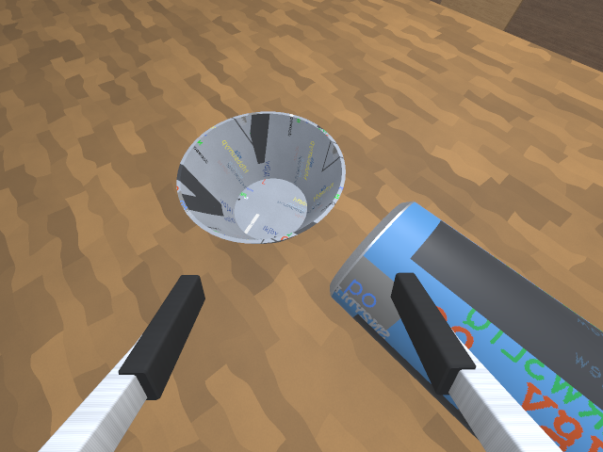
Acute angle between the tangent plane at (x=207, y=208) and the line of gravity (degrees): 24
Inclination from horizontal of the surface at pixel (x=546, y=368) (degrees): 13
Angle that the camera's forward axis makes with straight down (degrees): 28
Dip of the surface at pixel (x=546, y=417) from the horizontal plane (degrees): 34
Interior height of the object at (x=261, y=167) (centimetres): 5.0
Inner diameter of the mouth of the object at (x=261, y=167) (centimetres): 10.5
